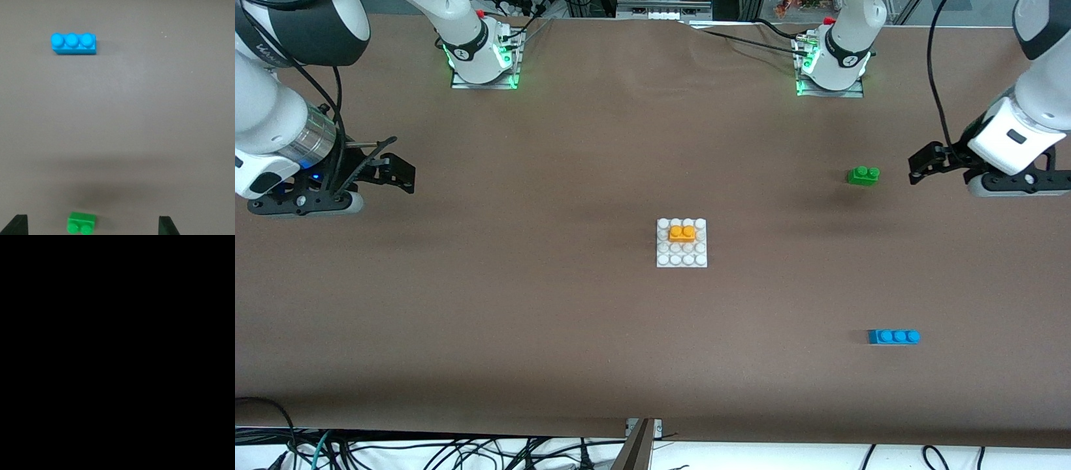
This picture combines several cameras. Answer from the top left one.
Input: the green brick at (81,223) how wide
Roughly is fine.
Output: 46 millimetres.
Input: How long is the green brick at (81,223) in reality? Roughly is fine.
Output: 65 millimetres.
